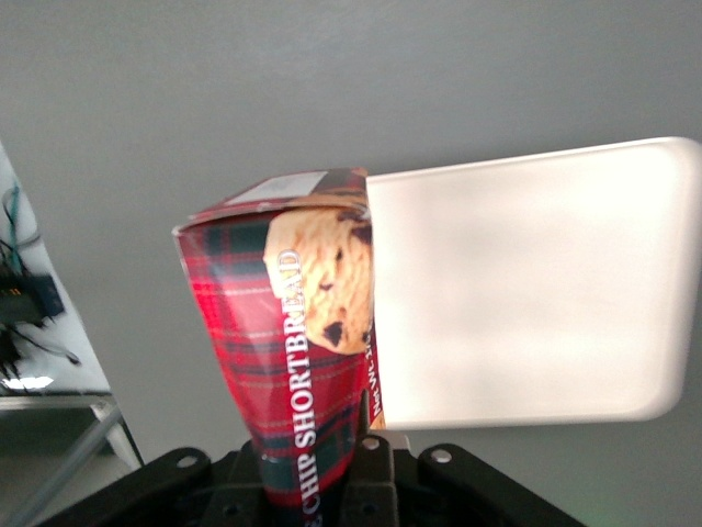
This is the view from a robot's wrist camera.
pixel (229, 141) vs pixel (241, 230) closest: pixel (241, 230)
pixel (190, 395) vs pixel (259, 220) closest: pixel (259, 220)
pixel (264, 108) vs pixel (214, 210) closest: pixel (214, 210)
